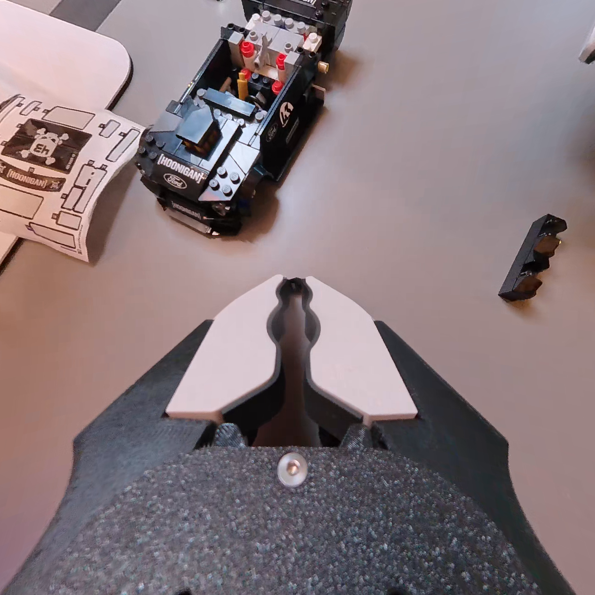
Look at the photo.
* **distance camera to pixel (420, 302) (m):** 0.140
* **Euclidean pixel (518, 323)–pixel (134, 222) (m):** 0.235
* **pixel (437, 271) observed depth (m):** 0.142
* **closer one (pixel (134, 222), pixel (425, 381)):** pixel (425, 381)
